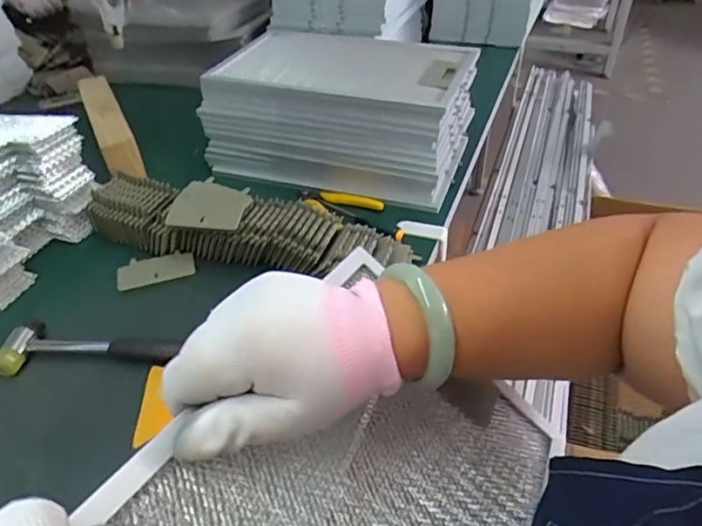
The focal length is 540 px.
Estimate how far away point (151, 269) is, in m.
0.627
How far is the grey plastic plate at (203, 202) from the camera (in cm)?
63.1
